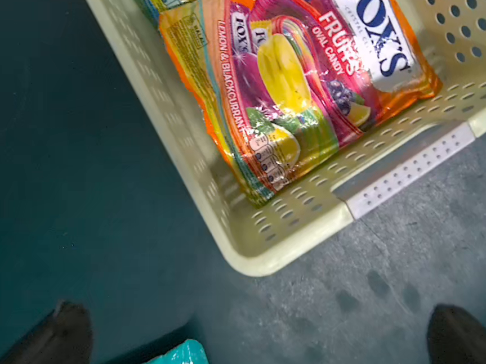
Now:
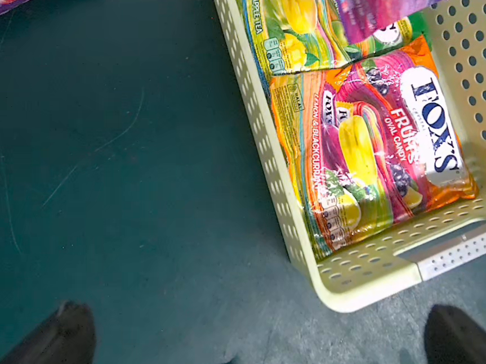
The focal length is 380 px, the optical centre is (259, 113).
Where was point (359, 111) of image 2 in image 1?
[279, 27]
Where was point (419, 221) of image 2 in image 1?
[370, 138]
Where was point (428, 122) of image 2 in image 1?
[365, 21]
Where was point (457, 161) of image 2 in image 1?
[407, 59]
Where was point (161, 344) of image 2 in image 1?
[110, 323]
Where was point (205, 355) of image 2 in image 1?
[157, 324]
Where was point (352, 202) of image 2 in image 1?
[286, 135]
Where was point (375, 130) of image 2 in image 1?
[302, 46]
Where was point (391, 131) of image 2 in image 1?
[321, 42]
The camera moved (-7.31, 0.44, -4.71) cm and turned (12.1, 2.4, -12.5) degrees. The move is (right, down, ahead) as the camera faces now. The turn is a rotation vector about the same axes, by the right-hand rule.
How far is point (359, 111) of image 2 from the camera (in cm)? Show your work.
Match in image 1: (279, 27)
Lens distortion: small, but non-square pixels can throw off triangulation
Depth by eye ≈ 30.7 cm
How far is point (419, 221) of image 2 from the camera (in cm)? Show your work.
Match in image 1: (370, 138)
Lens distortion: small, but non-square pixels can throw off triangulation
Depth by eye ≈ 30.3 cm
